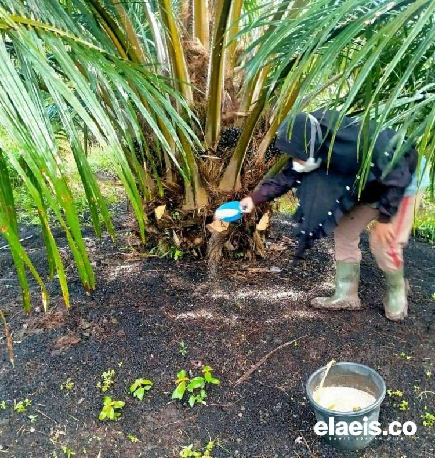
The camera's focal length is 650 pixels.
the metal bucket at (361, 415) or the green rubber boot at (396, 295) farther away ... The green rubber boot
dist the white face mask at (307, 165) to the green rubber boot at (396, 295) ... 90 cm
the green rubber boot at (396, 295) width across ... 12 cm
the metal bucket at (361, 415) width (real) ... 31 cm
